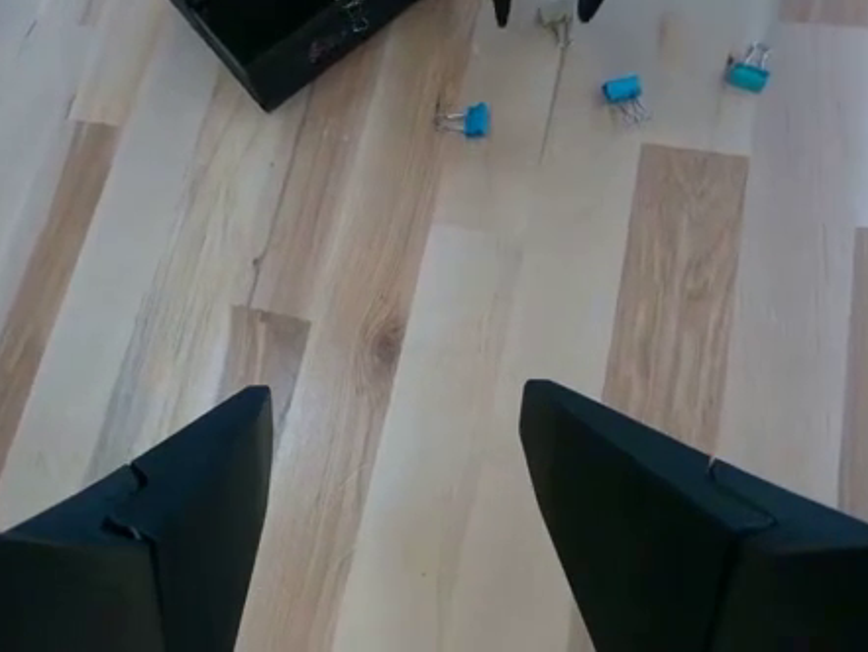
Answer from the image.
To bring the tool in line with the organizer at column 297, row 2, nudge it left.
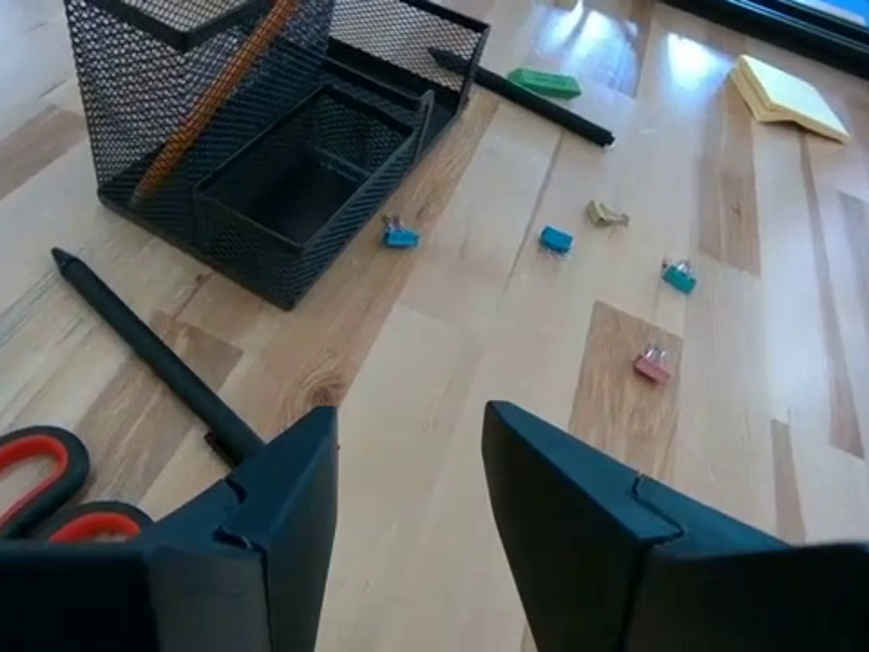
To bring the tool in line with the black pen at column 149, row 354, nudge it left.
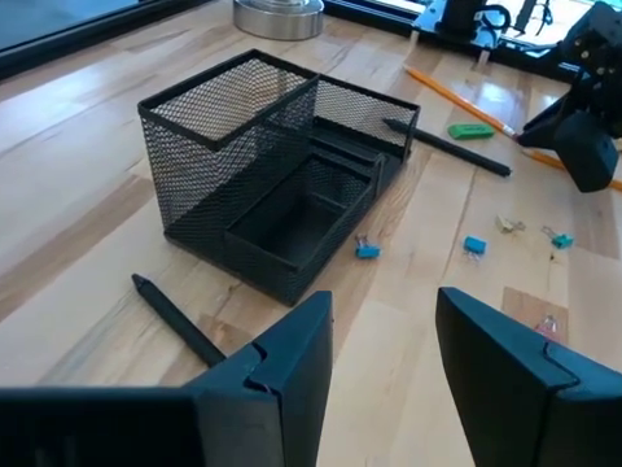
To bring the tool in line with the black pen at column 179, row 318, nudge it left.
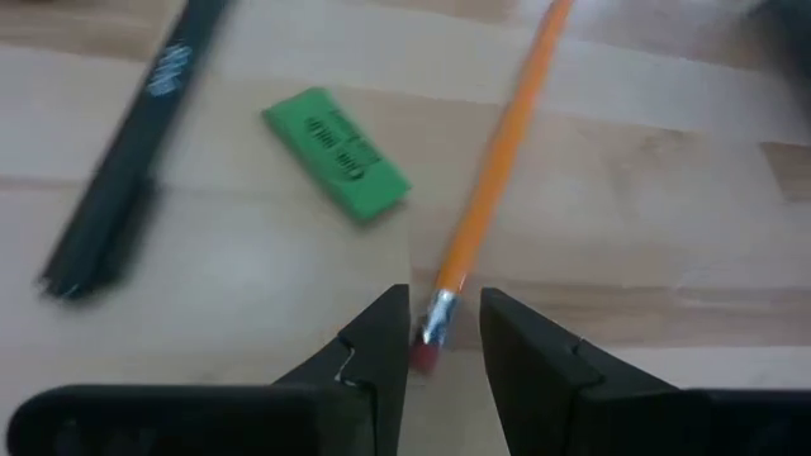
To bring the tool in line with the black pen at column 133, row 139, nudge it left.
